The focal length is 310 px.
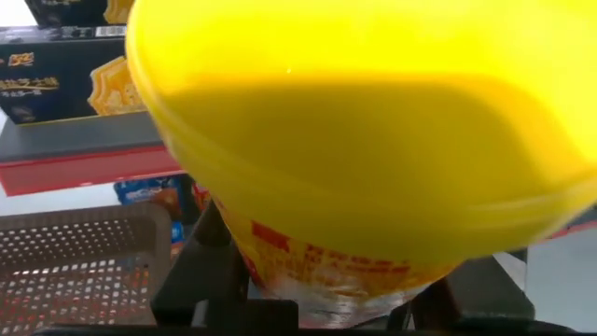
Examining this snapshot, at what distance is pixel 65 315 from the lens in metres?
0.36

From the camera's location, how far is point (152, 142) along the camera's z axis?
363 mm

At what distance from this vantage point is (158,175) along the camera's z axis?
1.250 feet

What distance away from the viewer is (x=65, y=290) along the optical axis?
369 mm

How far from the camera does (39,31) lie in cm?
32.5

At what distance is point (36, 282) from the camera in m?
0.37

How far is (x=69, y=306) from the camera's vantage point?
36.2 cm
